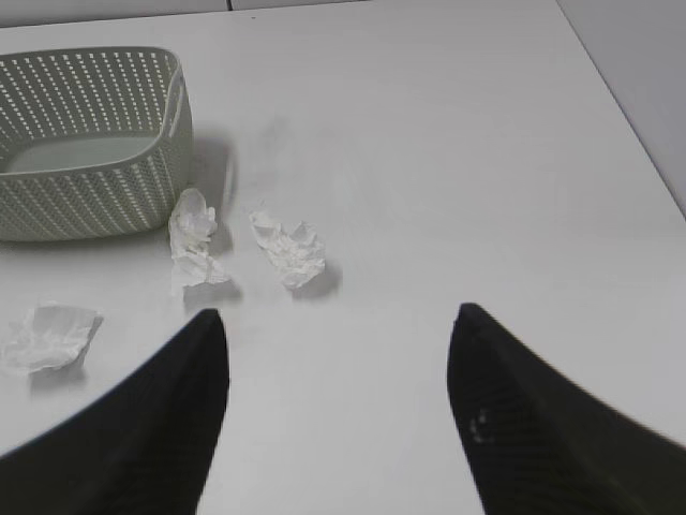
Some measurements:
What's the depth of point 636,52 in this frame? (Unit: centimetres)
48.4 cm
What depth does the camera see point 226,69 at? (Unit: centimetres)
59.0 cm
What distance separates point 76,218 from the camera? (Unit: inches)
15.4 in
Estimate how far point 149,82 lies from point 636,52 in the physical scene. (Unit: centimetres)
44.1 cm
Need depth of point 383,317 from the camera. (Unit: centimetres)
38.1 cm
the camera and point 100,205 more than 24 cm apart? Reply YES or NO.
YES
